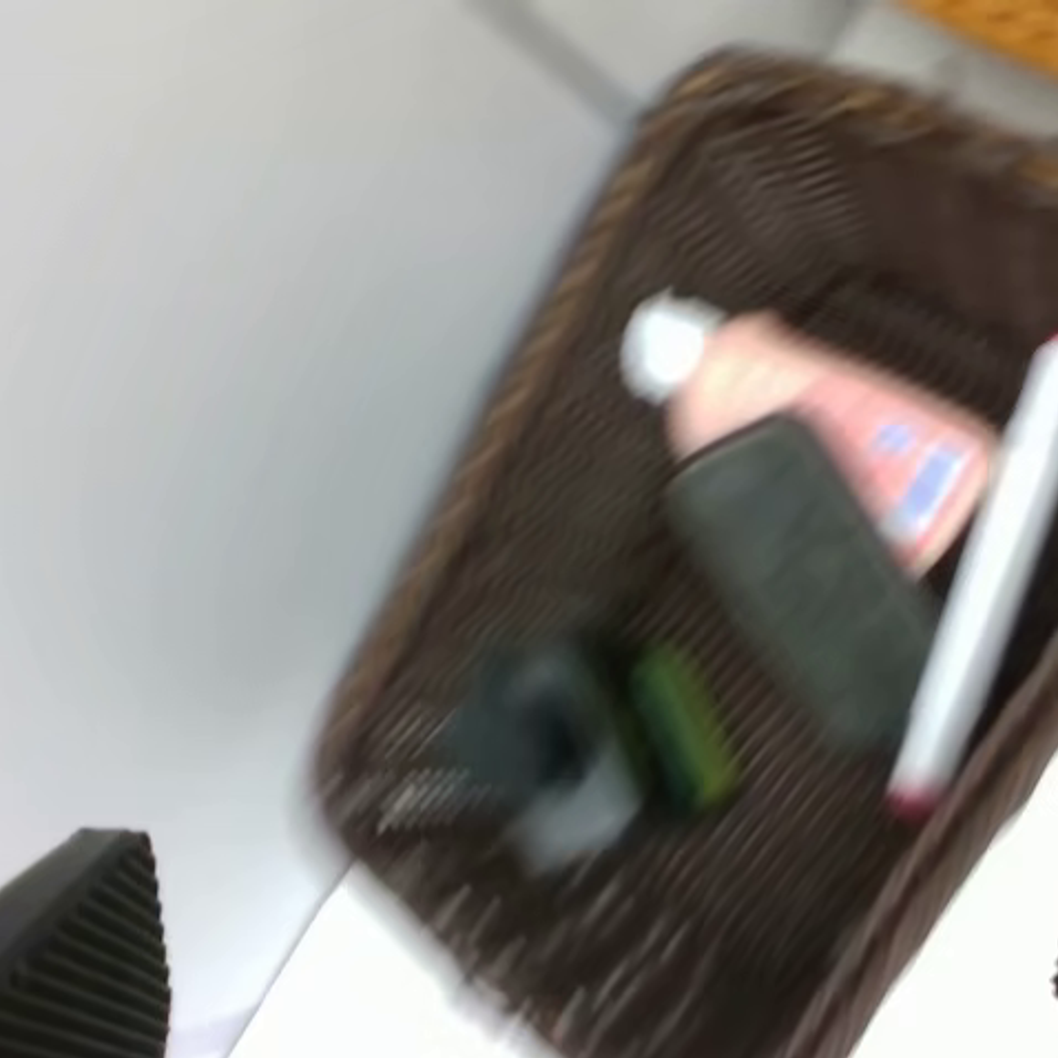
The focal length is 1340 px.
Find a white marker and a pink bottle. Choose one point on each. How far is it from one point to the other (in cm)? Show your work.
White marker: at (1045, 426), depth ≈ 41.2 cm
Pink bottle: at (913, 454), depth ≈ 44.4 cm
Offset in the image plane ≈ 3.3 cm
Depth offset = 44.4 - 41.2 = 3.2 cm
Straight-line distance = √(offset in the image plane² + depth offset²) = √(3.3² + 3.2²) = 4.6 cm
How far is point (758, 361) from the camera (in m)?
0.466
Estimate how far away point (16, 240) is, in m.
0.331
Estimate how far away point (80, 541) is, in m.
0.398
